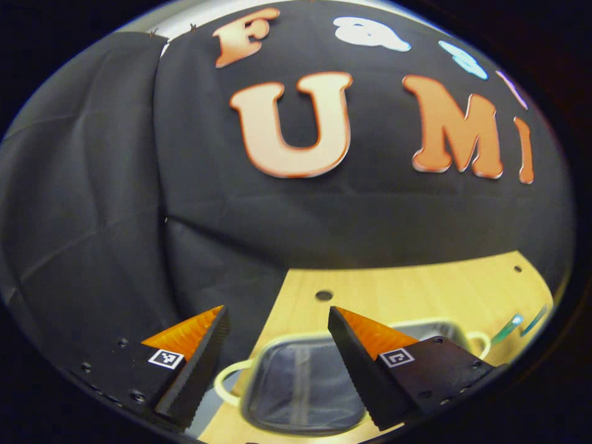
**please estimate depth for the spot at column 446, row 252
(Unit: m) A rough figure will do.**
0.51

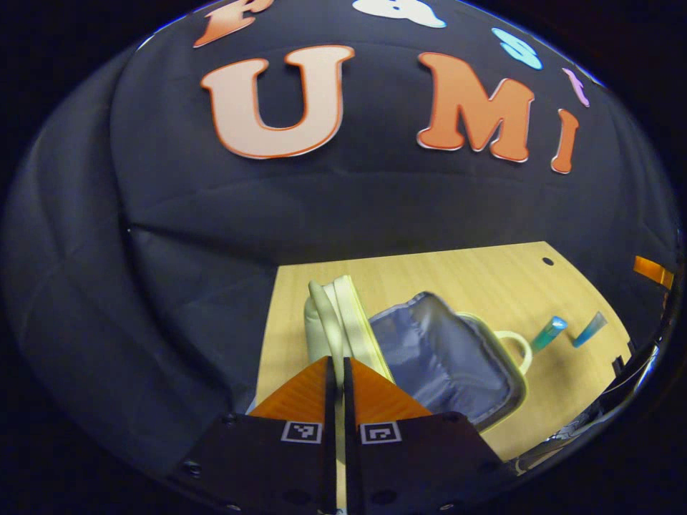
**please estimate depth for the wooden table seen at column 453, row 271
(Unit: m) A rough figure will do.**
0.59

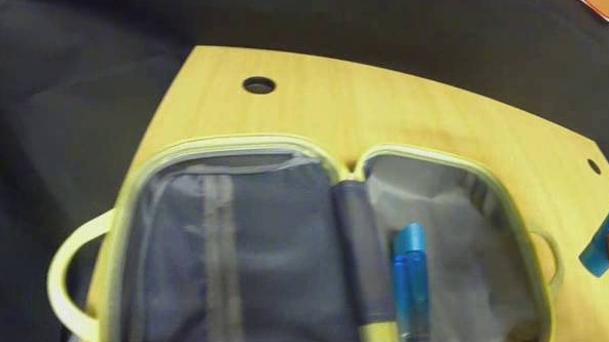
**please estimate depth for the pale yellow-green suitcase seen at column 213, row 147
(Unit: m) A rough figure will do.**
0.35

